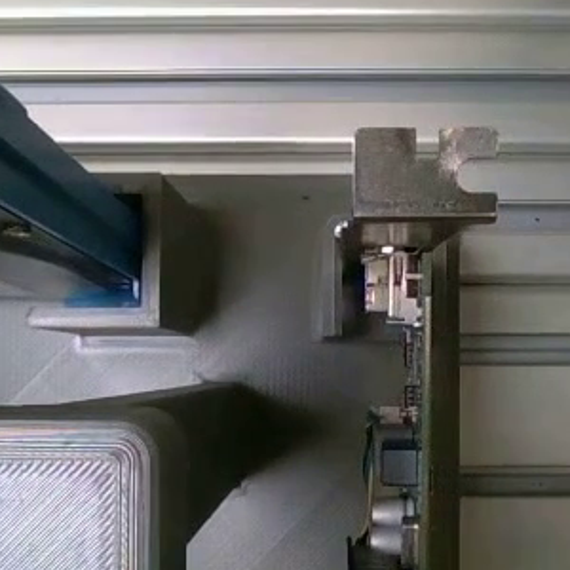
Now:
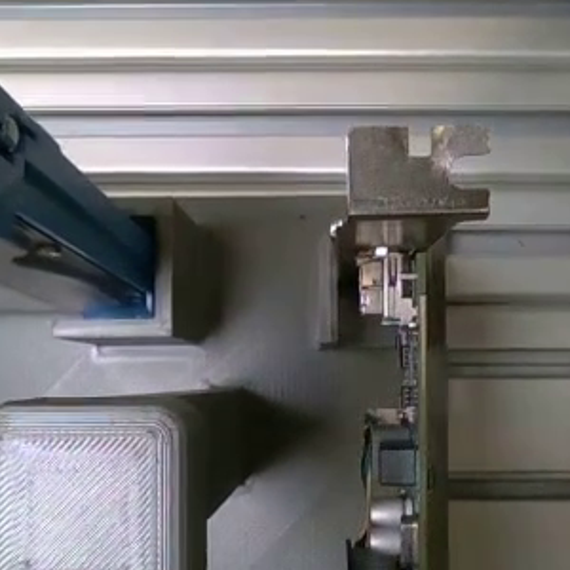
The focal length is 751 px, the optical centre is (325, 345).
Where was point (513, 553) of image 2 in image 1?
[530, 554]
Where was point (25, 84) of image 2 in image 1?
[7, 47]
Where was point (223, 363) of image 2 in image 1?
[217, 356]
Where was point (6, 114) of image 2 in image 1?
out of view
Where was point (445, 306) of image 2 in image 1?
[459, 289]
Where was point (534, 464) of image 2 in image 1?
[552, 459]
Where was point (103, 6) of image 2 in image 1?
out of view
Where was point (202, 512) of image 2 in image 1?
[181, 539]
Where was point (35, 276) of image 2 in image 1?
[4, 259]
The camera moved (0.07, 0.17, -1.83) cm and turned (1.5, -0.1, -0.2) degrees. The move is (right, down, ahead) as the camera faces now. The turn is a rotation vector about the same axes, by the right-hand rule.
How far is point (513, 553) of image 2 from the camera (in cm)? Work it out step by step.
Same point in image 1: (530, 554)
Lens distortion: small
With the camera's turn undone = (530, 554) rotated by (-1.5, 0.1, 0.2) degrees = (532, 576)
Shift in y = 576 − 553 = 23 px
Pixels from centre = 576 − 345 = 231 px
Depth = (focal length × move down − pixels from centre × move ahead) ÷ shift = (751 × 0.17 − 231 × (-1.83)) ÷ 23 = (127.67 − (-422.73)) ÷ 23 = 550.4 ÷ 23 = 23.9 cm
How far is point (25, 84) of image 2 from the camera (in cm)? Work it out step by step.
Same point in image 1: (7, 47)
Lens distortion: small
With the camera's turn undone = (7, 47) rotated by (-1.5, 0.1, 0.2) degrees = (13, 69)
Shift in y = 69 − 84 = -15 px
Pixels from centre = 69 − 345 = -276 px
Depth = (focal length × move down − pixels from centre × move ahead) ÷ shift = (751 × 0.17 − (-276) × (-1.83)) ÷ (-15) = (127.67 − 505.08) ÷ (-15) = -377.41 ÷ (-15) = 25.2 cm
